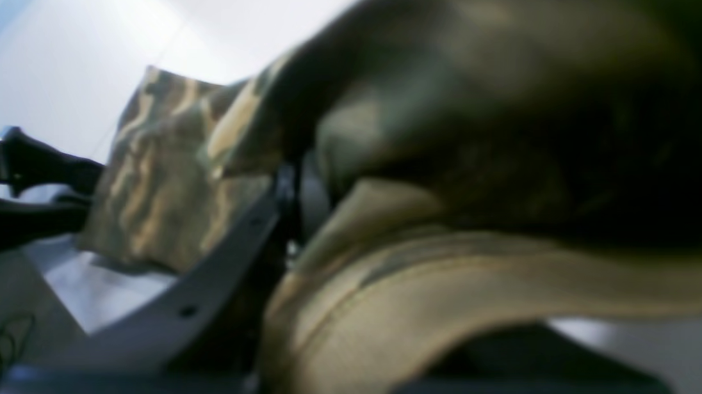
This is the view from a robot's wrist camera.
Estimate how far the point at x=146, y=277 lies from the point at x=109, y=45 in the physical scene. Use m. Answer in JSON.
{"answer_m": 0.276}

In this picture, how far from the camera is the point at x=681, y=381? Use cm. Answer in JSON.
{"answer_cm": 19.5}

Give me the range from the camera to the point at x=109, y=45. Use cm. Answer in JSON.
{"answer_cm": 38.0}

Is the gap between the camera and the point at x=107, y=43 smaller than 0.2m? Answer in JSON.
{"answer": false}

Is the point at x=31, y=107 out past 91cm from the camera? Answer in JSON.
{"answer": false}

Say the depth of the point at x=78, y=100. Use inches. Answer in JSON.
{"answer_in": 14.5}

